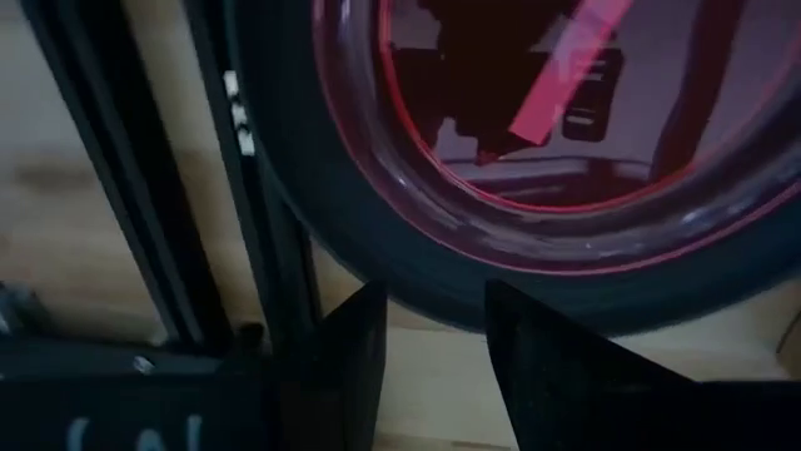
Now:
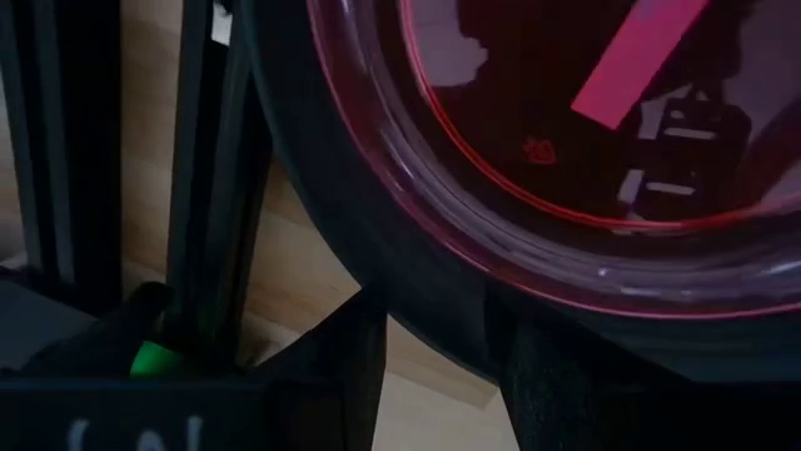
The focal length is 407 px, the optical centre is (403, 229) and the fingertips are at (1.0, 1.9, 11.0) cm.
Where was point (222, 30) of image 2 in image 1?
[247, 147]
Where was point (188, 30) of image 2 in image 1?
[224, 148]
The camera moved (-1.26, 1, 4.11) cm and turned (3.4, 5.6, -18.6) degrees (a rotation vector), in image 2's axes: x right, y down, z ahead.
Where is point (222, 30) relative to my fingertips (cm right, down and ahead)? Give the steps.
Same point in image 1: (247, 147)
Lens distortion: small
With the camera's turn undone = (247, 147) rotated by (-3.4, -5.6, 18.6) degrees = (235, 116)
Disparity in y = 116 - 30 = 86 px
Pixels from centre = 116 - 229 = -113 px
Depth = (focal length × move down - pixels from centre × move ahead) / disparity = (407 × 1 - (-113) × 4.11) / 86 = (407 - (-464.43)) / 86 = 871.43 / 86 = 10.1 cm
Right of the camera = (x - centre x) × depth / focal length = (222 - 403) × 10.1 / 407 = -4.5 cm
Down from the camera = (y - centre y) × depth / focal length = (30 - 229) × 10.1 / 407 = -4.9 cm
Offset = (right, down, depth) - fingertips = (-4.5, -4.9, 10.1) - (1.0, 1.9, 11.0) = (-5.5, -6.8, -0.9) cm
Would the fingertips close on that exact spot? no
